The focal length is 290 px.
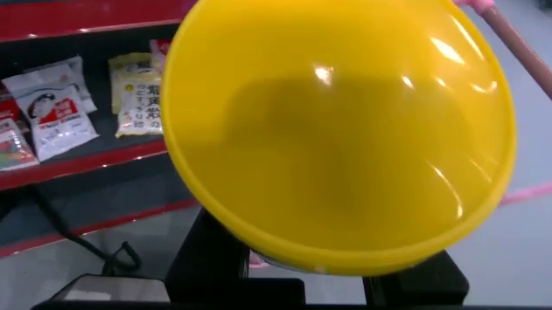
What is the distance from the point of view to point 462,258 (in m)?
1.241

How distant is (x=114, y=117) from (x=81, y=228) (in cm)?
50.7

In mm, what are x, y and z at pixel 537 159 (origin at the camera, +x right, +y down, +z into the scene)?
(1358, 21, 1514)

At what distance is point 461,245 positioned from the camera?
1.257 meters

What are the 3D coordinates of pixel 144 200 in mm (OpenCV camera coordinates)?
(-484, 169, 1052)

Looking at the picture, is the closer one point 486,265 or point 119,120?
point 119,120

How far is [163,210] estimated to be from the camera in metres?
1.059

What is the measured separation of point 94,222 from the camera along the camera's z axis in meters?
1.008

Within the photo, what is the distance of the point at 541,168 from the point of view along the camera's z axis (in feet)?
4.910

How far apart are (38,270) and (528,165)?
2.195 m

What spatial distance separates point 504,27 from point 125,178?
1160mm

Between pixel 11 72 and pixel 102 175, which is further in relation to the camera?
pixel 102 175

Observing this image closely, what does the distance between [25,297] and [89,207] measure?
338mm

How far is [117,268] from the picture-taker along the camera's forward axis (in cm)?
100.4

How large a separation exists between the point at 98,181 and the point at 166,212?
0.878 feet

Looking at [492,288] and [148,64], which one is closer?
[148,64]

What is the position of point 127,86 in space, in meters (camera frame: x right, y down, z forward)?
(-0.389, -0.177, 0.749)

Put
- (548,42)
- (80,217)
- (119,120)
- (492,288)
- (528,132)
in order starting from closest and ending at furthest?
(119,120), (80,217), (492,288), (528,132), (548,42)

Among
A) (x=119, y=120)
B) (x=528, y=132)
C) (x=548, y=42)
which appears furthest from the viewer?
(x=548, y=42)

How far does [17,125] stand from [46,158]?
98mm

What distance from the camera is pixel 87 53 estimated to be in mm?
779

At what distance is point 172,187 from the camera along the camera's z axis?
1079mm

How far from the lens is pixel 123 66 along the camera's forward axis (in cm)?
78.1
